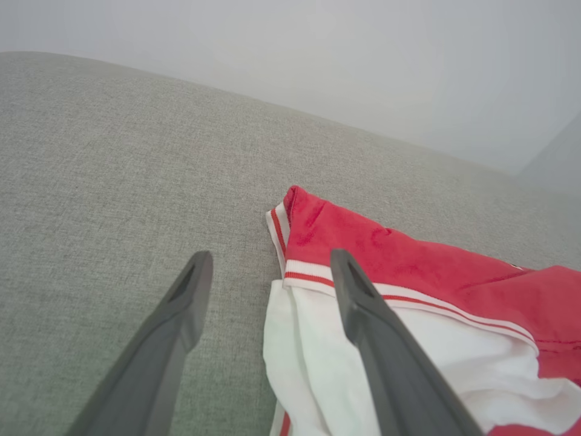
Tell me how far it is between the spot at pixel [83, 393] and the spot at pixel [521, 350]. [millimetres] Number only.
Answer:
223
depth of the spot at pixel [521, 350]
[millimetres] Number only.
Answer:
169
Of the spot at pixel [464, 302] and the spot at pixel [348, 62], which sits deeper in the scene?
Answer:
spot at pixel [348, 62]
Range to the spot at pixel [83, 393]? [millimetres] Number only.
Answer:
124
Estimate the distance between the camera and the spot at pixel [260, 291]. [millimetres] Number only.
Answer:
176
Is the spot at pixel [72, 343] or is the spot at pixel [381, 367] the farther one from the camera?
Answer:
spot at pixel [72, 343]
